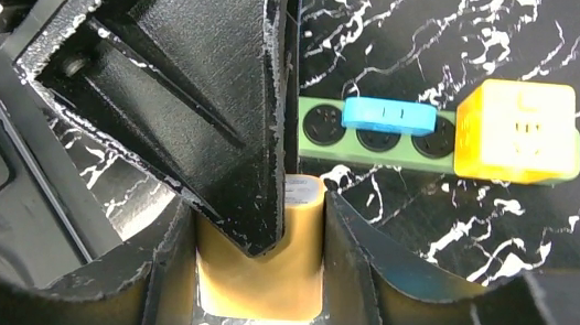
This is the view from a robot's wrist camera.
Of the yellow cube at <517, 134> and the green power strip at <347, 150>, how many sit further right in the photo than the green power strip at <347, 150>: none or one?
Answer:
one
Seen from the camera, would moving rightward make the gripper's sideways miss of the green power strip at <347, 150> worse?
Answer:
no
